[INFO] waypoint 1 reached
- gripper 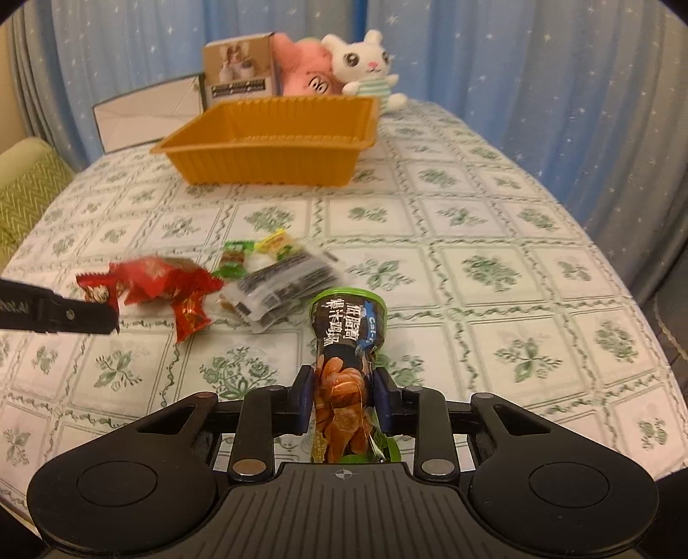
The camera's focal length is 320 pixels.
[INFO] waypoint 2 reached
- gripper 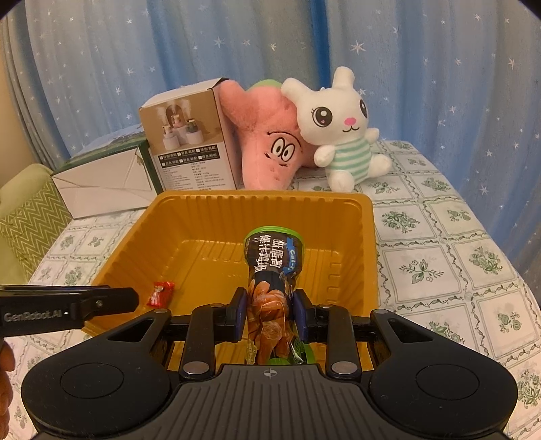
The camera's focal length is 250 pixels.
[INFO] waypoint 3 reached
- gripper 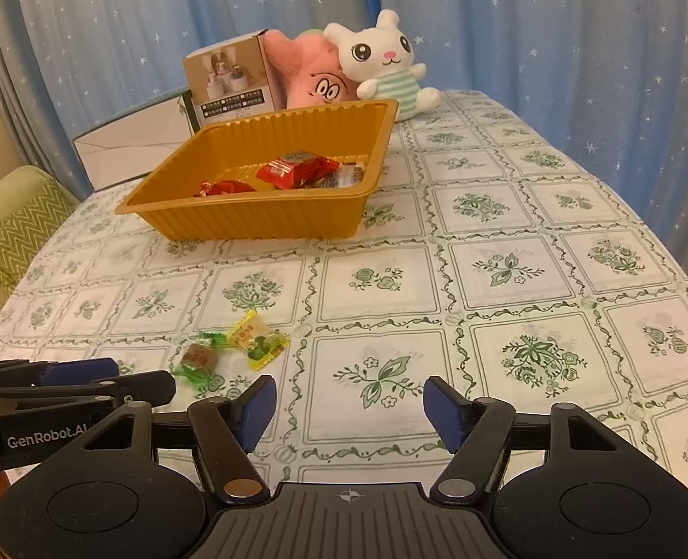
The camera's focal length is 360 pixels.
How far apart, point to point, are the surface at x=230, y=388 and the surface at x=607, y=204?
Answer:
14.6 inches
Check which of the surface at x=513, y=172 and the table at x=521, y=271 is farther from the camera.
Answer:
the surface at x=513, y=172
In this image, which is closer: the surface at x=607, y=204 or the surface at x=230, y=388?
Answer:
the surface at x=230, y=388
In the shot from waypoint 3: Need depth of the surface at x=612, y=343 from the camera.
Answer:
7.2 inches
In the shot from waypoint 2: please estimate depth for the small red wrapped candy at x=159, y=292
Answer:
9.9 inches
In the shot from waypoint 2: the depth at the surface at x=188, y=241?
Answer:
13.1 inches
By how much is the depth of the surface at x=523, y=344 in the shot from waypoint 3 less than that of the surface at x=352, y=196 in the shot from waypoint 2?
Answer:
2.0 inches
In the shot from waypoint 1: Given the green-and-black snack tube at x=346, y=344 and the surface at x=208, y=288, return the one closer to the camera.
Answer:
the green-and-black snack tube at x=346, y=344
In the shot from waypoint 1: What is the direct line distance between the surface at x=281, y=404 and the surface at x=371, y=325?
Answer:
3.0 inches
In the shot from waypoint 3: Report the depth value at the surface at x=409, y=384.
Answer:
7.7 inches
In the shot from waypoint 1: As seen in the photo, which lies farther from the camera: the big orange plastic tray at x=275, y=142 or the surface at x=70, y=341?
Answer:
the big orange plastic tray at x=275, y=142
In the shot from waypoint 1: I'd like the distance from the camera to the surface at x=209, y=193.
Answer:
13.9 inches
